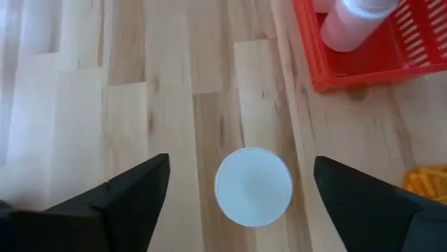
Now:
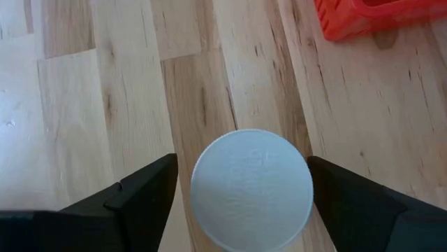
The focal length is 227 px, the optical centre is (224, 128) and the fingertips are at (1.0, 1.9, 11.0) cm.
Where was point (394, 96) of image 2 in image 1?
[362, 135]
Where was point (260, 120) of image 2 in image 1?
[262, 143]
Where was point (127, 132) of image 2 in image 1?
[163, 144]
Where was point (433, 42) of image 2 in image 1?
[393, 99]
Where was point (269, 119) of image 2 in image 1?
[269, 143]
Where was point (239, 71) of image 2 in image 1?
[249, 107]
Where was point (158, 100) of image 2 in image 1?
[188, 123]
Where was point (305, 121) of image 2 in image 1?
[295, 146]
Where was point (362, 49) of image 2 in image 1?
[340, 99]
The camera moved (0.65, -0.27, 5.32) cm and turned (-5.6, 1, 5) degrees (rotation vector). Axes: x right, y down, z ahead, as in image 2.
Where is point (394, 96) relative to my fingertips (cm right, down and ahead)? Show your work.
Match in image 1: (362, 135)
Lens distortion: small
Without the rotation = (362, 135) rotated by (5.6, -1, -5) degrees = (356, 101)
Parallax in x = 356 - 394 = -38 px
Pixels from centre = 356 - 224 = 132 px
Depth = (focal length × move right - pixels from centre × move ahead) / parallax = (227 × 0.65 - 132 × 5.32) / (-38) = (147.55 - 702.24) / (-38) = -554.69 / (-38) = 14.6 cm
Right of the camera ≈ 11.1 cm
Down from the camera ≈ -2.0 cm
From the fingertips = (right, down, depth) - fingertips = (11.1, -2.0, 14.6) - (1.0, 1.9, 11.0) = (10.1, -3.9, 3.6) cm
Between the fingers? no
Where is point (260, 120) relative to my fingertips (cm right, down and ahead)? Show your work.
Match in image 1: (262, 143)
Lens distortion: small
Without the rotation = (262, 143) rotated by (5.6, -1, -5) degrees = (258, 118)
Parallax in x = 258 - 260 = -2 px, too small to triangulate
Depth by eye ≈ 14.8 cm
Right of the camera = (x - centre x) × depth / focal length = (260 - 224) × 14.8 / 227 = 2.3 cm
Down from the camera = (y - centre y) × depth / focal length = (120 - 128) × 14.8 / 227 = -0.5 cm
From the fingertips = (right, down, depth) - fingertips = (2.3, -0.5, 14.8) - (1.0, 1.9, 11.0) = (1.3, -2.4, 3.8) cm
Between the fingers? no
